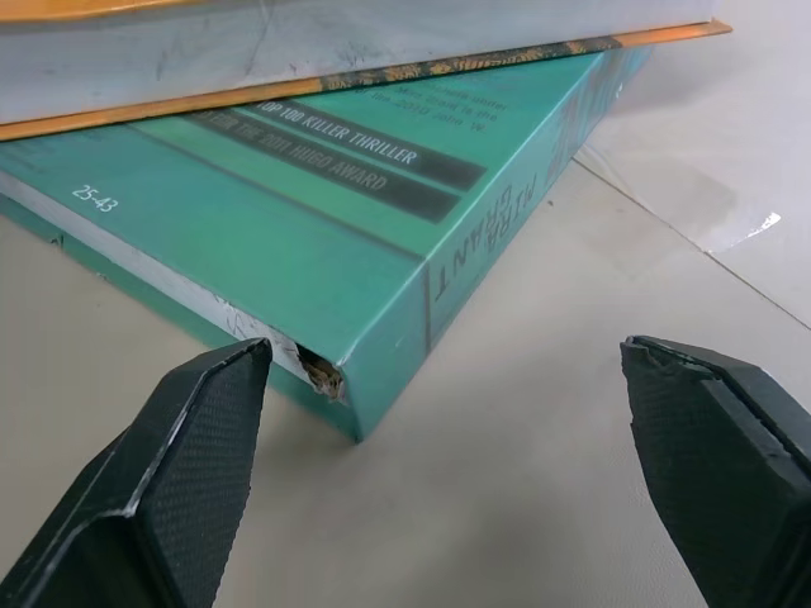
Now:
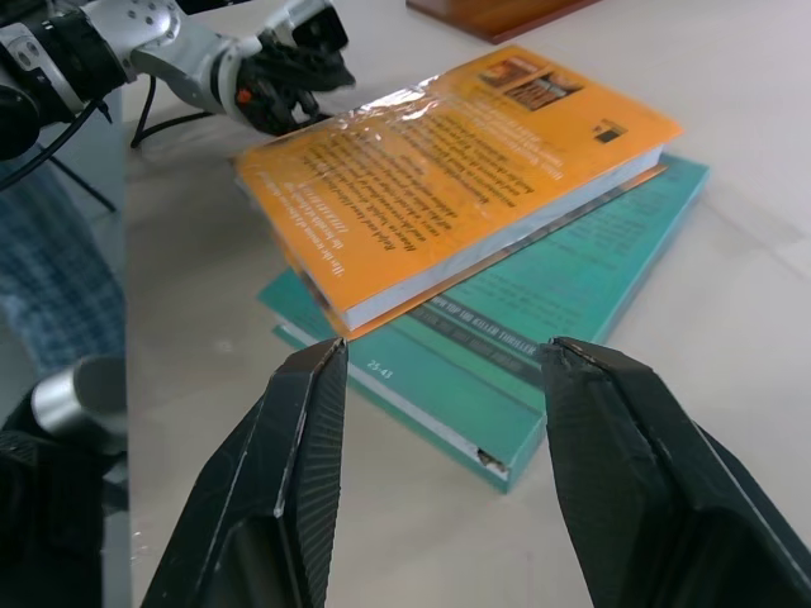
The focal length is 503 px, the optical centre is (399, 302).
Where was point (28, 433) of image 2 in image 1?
out of view
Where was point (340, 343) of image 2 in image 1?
on the gripper
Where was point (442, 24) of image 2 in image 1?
out of view
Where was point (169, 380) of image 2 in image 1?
out of view
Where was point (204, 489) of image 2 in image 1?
on the gripper
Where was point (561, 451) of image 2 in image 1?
on the gripper
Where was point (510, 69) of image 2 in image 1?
out of view
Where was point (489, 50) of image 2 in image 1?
out of view
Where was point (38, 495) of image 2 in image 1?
out of view
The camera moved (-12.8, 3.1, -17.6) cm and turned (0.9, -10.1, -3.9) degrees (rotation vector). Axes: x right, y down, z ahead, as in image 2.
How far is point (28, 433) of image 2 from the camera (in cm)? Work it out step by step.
In image 1: out of view, so can't triangulate
Depth ≈ 37.6 cm
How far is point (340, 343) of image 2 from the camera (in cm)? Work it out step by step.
In image 1: it moves with the camera, so can't triangulate
Depth ≈ 9.9 cm
